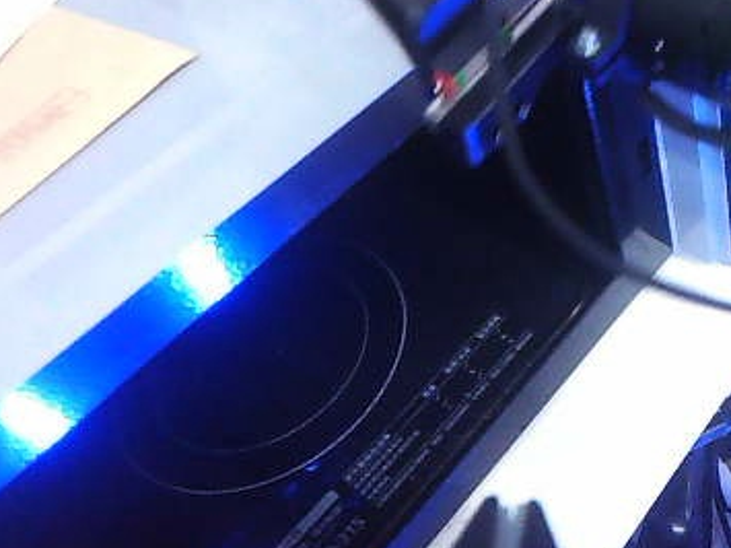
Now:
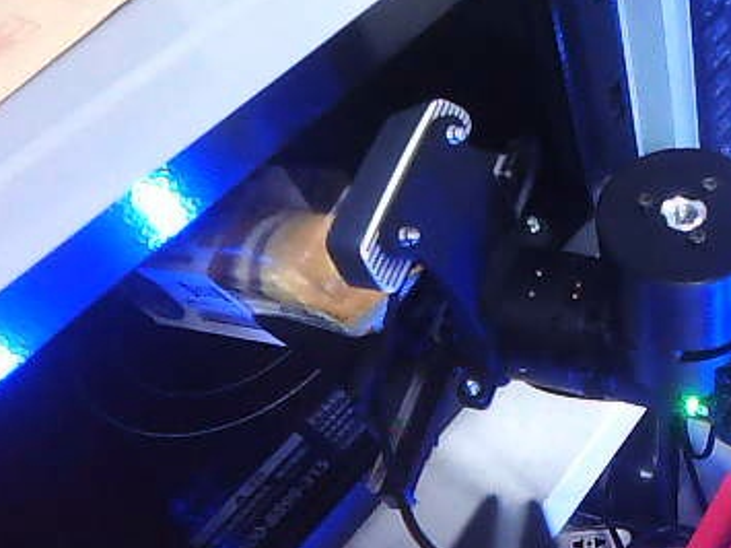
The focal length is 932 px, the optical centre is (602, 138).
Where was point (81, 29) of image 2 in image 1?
[131, 99]
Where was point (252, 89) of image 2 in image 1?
[294, 155]
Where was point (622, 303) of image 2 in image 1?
moved
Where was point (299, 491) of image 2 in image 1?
out of view
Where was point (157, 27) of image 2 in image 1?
[203, 96]
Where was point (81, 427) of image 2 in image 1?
[121, 485]
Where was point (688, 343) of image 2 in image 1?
moved
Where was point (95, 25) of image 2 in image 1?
[144, 95]
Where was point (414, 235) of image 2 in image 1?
moved
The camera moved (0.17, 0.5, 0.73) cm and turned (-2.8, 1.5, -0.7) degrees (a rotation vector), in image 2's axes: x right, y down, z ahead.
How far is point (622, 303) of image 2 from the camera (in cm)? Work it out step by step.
Same point in image 1: it moved, so can't triangulate
Depth ≈ 33.6 cm
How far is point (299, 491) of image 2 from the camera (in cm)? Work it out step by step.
Same point in image 1: out of view, so can't triangulate
Depth ≈ 42.8 cm
